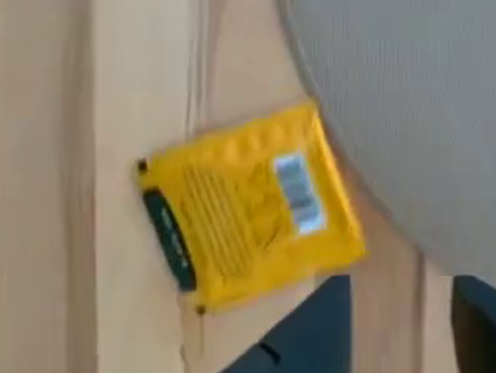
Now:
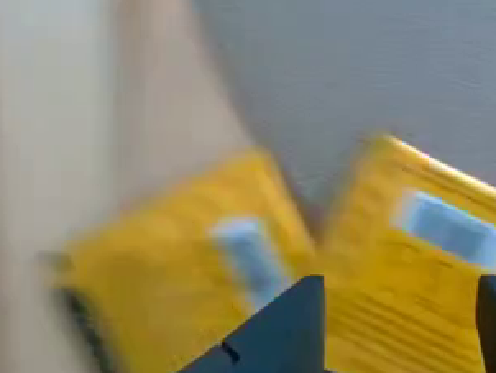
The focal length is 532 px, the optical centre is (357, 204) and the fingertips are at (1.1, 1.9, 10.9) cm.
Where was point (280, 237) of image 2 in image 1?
[319, 171]
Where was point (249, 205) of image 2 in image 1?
[301, 144]
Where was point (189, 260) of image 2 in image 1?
[250, 179]
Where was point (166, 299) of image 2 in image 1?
[230, 205]
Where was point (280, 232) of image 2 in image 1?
[320, 167]
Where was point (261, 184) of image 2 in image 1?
[313, 130]
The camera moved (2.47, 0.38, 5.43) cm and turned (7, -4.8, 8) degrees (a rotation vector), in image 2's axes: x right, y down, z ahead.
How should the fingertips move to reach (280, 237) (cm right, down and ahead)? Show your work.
Same point in image 1: (319, 171)
Lens distortion: small
With the camera's turn undone = (319, 171) rotated by (-7, 4.8, -8) degrees = (364, 238)
Disparity in x = 364 − 280 = 84 px
Pixels from centre = 364 − 357 = 7 px
Depth = (focal length × move right − pixels from centre × move ahead) ÷ disparity = (532 × 2.47 − 7 × 5.43) ÷ 84 = (1314.04 − 38.01) ÷ 84 = 1276.03 ÷ 84 = 15.2 cm
Right of the camera = (x − centre x) × depth ÷ focal length = (280 − 357) × 15.2 ÷ 532 = -2.2 cm
Down from the camera = (y − centre y) × depth ÷ focal length = (237 − 204) × 15.2 ÷ 532 = 0.9 cm
Offset = (right, down, depth) − fingertips = (-2.2, 0.9, 15.2) − (1.1, 1.9, 10.9) = (-3.3, -1.0, 4.3) cm
Is that point where the fingertips would close? no
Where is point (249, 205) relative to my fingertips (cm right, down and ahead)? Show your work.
Same point in image 1: (301, 144)
Lens distortion: small
With the camera's turn undone = (301, 144) rotated by (-7, 4.8, -8) degrees = (343, 214)
Disparity in x = 343 − 249 = 94 px
Pixels from centre = 343 − 357 = -14 px
Depth = (focal length × move right − pixels from centre × move ahead) ÷ disparity = (532 × 2.47 − (-14) × 5.43) ÷ 94 = (1314.04 − (-76.02)) ÷ 94 = 1390.06 ÷ 94 = 14.8 cm
Right of the camera = (x − centre x) × depth ÷ focal length = (249 − 357) × 14.8 ÷ 532 = -3.0 cm
Down from the camera = (y − centre y) × depth ÷ focal length = (205 − 204) × 14.8 ÷ 532 = 0.0 cm
Offset = (right, down, depth) − fingertips = (-3.0, 0.0, 14.8) − (1.1, 1.9, 10.9) = (-4.1, -1.9, 3.9) cm
Is that point where the fingertips would close? no
